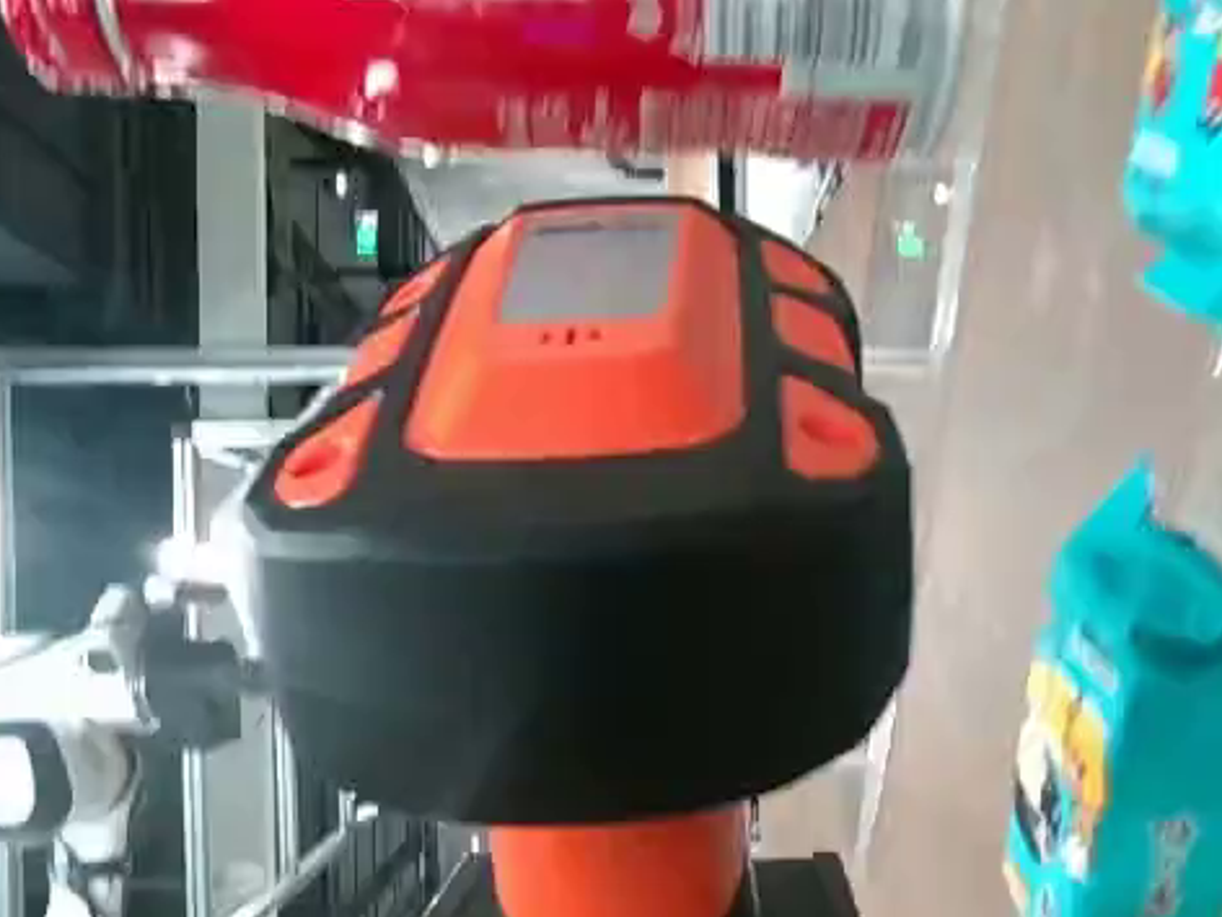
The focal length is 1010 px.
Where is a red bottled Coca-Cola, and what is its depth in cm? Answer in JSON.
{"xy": [506, 40], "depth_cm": 19.1}
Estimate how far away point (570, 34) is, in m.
0.191
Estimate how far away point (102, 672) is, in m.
0.824
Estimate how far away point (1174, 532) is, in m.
0.187
